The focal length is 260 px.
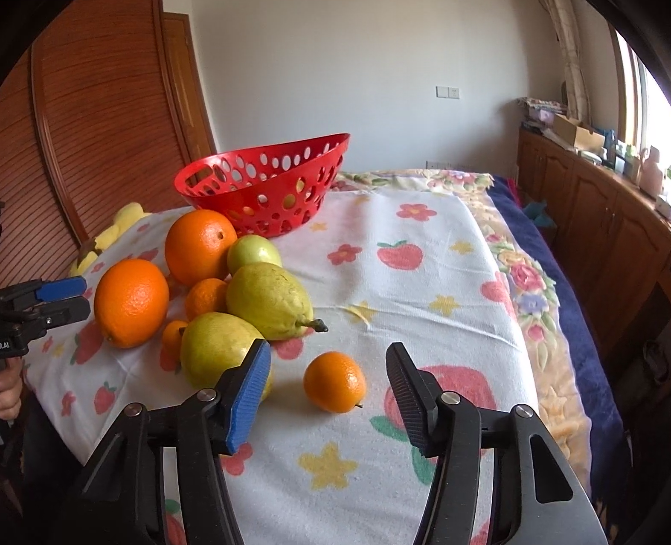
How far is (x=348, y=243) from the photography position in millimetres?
294

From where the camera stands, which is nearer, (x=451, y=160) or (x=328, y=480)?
(x=328, y=480)

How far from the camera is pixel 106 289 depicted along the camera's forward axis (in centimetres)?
16.0

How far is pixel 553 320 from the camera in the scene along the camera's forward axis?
0.446 meters

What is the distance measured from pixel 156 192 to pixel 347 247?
1.101 meters

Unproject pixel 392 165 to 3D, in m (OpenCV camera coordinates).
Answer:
(0.445, -0.837, 1.903)

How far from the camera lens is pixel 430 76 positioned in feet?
4.506

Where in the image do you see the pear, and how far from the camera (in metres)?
(216, 351), 0.127 metres

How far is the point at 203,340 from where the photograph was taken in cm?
13.0

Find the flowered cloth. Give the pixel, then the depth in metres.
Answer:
(420, 302), 0.214 metres

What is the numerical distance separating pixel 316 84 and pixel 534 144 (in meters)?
1.607

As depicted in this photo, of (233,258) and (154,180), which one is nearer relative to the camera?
(233,258)

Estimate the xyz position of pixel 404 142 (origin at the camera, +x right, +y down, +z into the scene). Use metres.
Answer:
(0.522, -0.979, 1.758)

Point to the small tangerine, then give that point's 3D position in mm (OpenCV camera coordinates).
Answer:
(335,381), at (0, 59, 134)

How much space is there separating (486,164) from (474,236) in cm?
190.4

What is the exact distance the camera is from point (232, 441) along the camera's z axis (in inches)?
2.39

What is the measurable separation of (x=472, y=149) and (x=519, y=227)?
122.1 centimetres

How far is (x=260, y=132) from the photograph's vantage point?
1909 millimetres

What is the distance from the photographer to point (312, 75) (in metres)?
1.537
